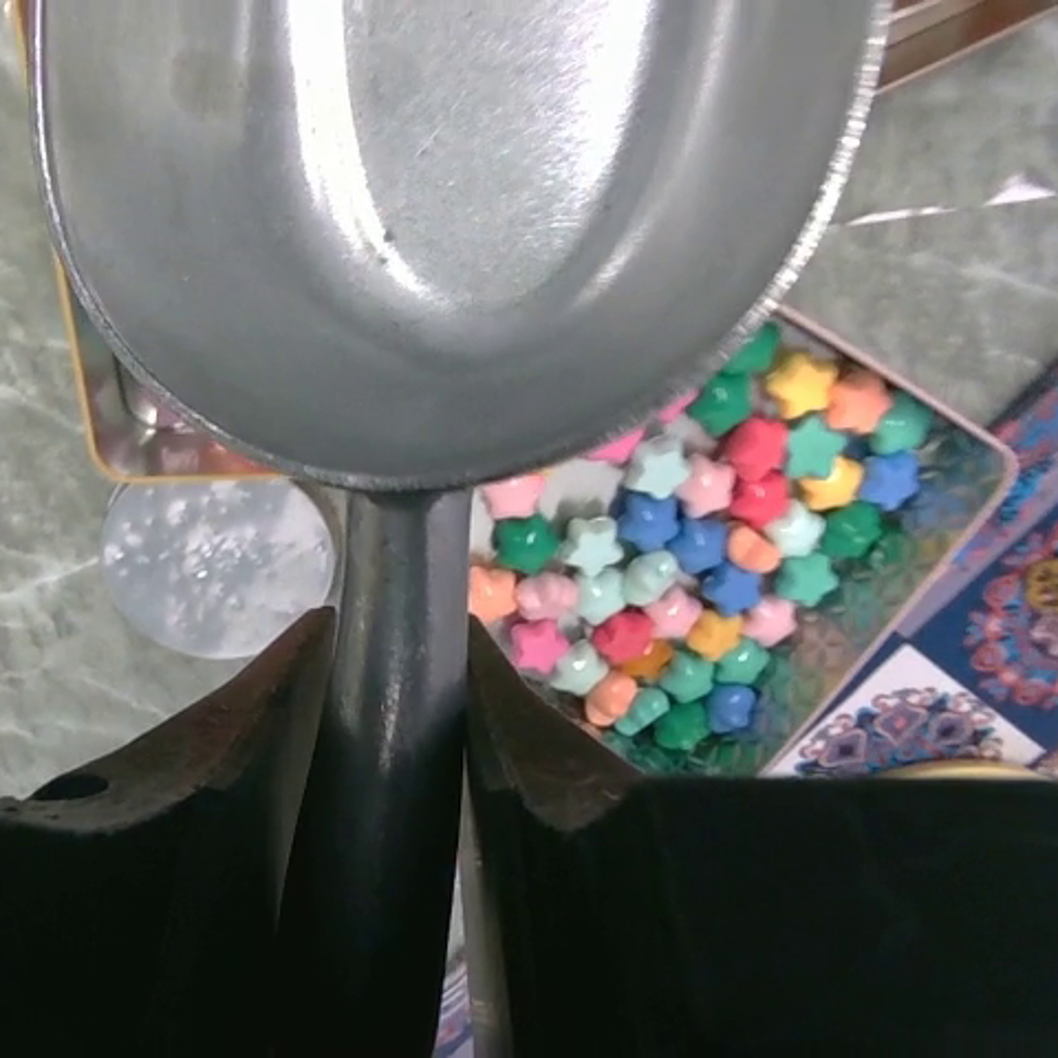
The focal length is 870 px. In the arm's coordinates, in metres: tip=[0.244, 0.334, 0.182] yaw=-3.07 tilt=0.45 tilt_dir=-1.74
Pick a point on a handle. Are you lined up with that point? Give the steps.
Handle: pixel (366, 902)
Spot straight below the gripper: (389, 632)
Error right in the picture ≈ -0.006 m
Error up in the picture ≈ -0.004 m
Picture right, in the arm's axes = (cos(yaw), sin(yaw)) = (cos(-3.07), sin(-3.07)) = (-0.997, -0.072)
Picture up, in the arm's axes = (-sin(yaw), cos(yaw)) = (0.072, -0.997)
Move = error right · picture right + error up · picture up = -0.006 · (-0.997, -0.072) + (-0.004) · (0.072, -0.997) = (0.006, 0.004) m
New position = tip + move = (0.244, 0.334) + (0.006, 0.004) = (0.250, 0.338) m
Distance to move = √(0.006² + 0.004²) = 0.007 m
Lined up (within 0.02 m)? 0.007 < 0.02, so yes
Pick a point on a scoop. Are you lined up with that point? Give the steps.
Scoop: pixel (415, 243)
Spot straight below the gripper: (389, 632)
Error right in the picture ≈ 0.007 m
Error up in the picture ≈ 0.063 m
Picture right, in the arm's axes = (cos(yaw), sin(yaw)) = (cos(-3.07), sin(-3.07)) = (-0.997, -0.072)
Picture up, in the arm's axes = (-sin(yaw), cos(yaw)) = (0.072, -0.997)
Move = error right · picture right + error up · picture up = 0.007 · (-0.997, -0.072) + 0.063 · (0.072, -0.997) = (-0.002, -0.063) m
New position = tip + move = (0.244, 0.334) + (-0.002, -0.063) = (0.242, 0.271) m
Distance to move = √((-0.002)² + (-0.063)²) = 0.063 m
Lined up (within 0.02 m)? 0.063 ≥ 0.02, so no
